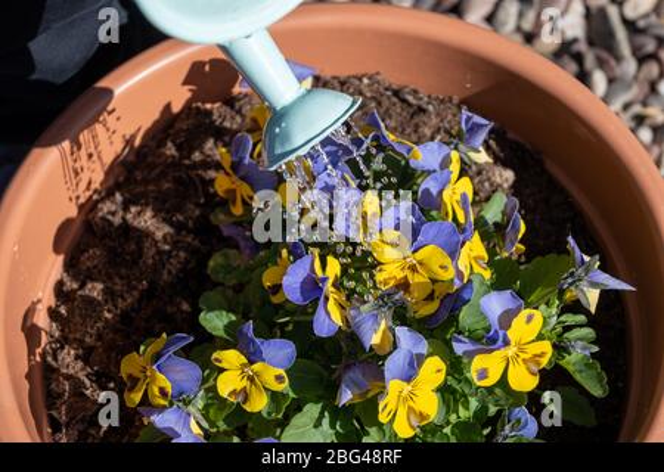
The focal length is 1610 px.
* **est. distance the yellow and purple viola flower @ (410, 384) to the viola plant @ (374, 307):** 0.039 m
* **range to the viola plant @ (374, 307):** 0.737 m
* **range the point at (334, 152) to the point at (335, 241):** 0.043 m
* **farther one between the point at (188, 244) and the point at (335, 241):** The point at (188, 244)
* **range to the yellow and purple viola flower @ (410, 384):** 0.733 m
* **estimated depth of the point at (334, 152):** 0.781 m
